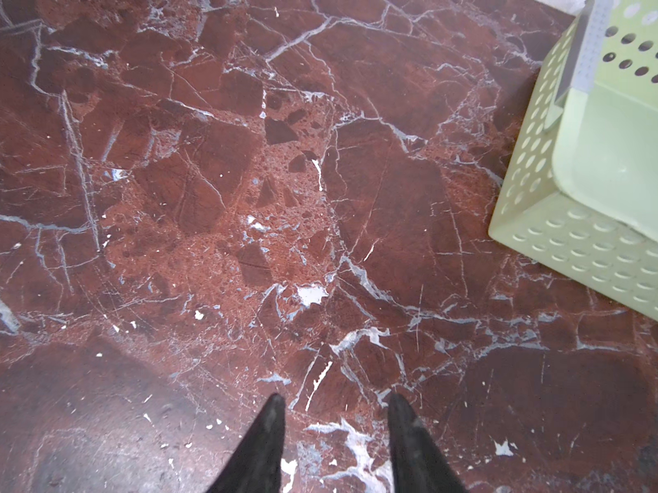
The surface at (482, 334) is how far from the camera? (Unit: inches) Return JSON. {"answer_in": 7.8}
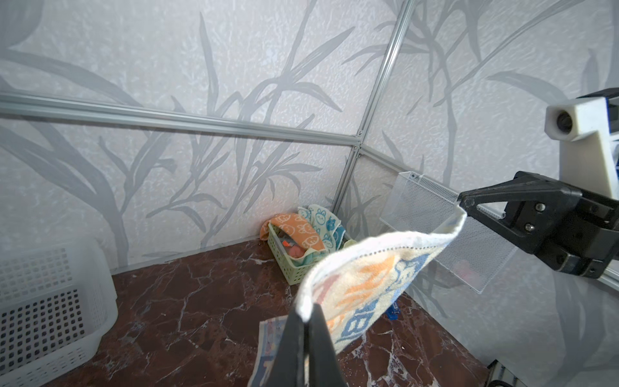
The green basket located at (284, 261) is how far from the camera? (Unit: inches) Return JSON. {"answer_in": 27.2}
